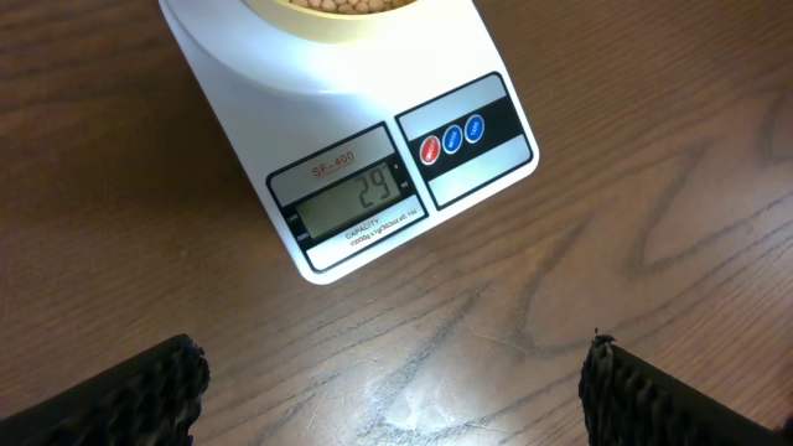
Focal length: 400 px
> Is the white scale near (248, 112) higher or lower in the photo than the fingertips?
Higher
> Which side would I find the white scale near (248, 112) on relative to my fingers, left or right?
Left
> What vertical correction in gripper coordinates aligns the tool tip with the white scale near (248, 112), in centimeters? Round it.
Up: 4 centimeters
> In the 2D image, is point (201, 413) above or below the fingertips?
Below
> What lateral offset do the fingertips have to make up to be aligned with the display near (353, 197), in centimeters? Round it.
Left: 2 centimeters
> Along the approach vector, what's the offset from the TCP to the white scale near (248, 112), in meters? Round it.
0.13 meters
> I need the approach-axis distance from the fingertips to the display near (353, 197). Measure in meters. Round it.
0.12 meters
